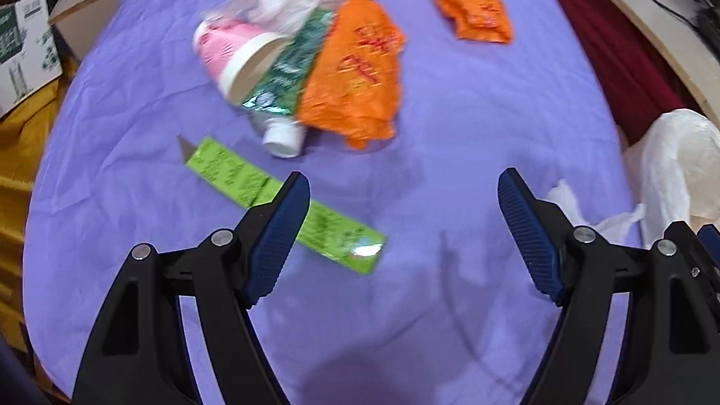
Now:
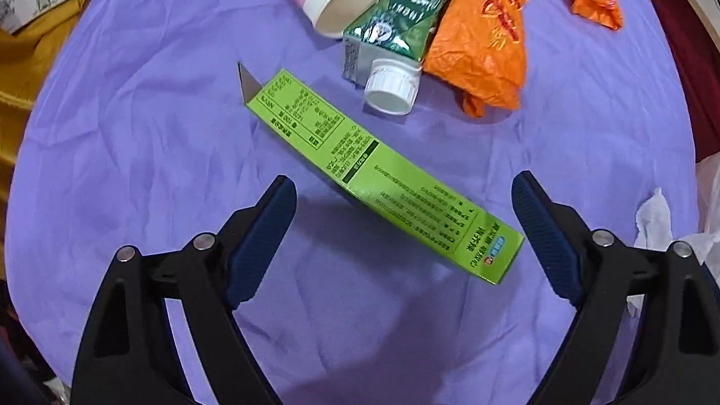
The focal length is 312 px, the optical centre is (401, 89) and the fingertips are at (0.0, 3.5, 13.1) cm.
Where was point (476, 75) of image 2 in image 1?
[338, 119]
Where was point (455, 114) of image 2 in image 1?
[344, 149]
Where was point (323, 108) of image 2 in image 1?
[233, 159]
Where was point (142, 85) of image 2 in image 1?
[118, 159]
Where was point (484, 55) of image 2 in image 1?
[343, 102]
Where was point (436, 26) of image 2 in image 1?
[304, 87]
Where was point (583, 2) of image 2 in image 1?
[465, 26]
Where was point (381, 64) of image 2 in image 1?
[269, 123]
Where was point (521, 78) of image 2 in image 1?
[385, 112]
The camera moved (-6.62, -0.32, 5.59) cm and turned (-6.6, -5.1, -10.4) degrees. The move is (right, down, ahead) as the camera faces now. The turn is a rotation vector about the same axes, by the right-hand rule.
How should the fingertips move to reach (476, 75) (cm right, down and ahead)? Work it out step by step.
Same point in image 1: (338, 119)
Lens distortion: small
Without the rotation = (338, 119) rotated by (6.6, 5.1, 10.4) degrees = (365, 74)
Disparity in x = 365 - 476 = -111 px
Pixels from centre = 365 - 401 = -36 px
Depth = (focal length * move right - pixels from centre * move ahead) / disparity = (312 * (-6.62) - (-36) * 5.59) / (-111) = (-2065.44 - (-201.24)) / (-111) = -1864.2 / (-111) = 16.8 cm
Right of the camera = (x - centre x) * depth / focal length = (476 - 401) * 16.8 / 312 = 4.0 cm
Down from the camera = (y - centre y) * depth / focal length = (75 - 89) * 16.8 / 312 = -0.8 cm
Offset = (right, down, depth) - fingertips = (4.0, -0.8, 16.8) - (0.0, 3.5, 13.1) = (4.0, -4.3, 3.7) cm
If I closed now, would that point be between the fingertips? no
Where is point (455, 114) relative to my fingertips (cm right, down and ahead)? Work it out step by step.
Same point in image 1: (344, 149)
Lens distortion: small
Without the rotation = (344, 149) rotated by (6.6, 5.1, 10.4) degrees = (366, 104)
Disparity in x = 366 - 455 = -89 px
Pixels from centre = 366 - 401 = -35 px
Depth = (focal length * move right - pixels from centre * move ahead) / disparity = (312 * (-6.62) - (-35) * 5.59) / (-89) = (-2065.44 - (-195.65)) / (-89) = -1869.79 / (-89) = 21.0 cm
Right of the camera = (x - centre x) * depth / focal length = (455 - 401) * 21.0 / 312 = 3.6 cm
Down from the camera = (y - centre y) * depth / focal length = (114 - 89) * 21.0 / 312 = 1.7 cm
Offset = (right, down, depth) - fingertips = (3.6, 1.7, 21.0) - (0.0, 3.5, 13.1) = (3.6, -1.8, 7.9) cm
If I closed now, would that point be between the fingertips? no
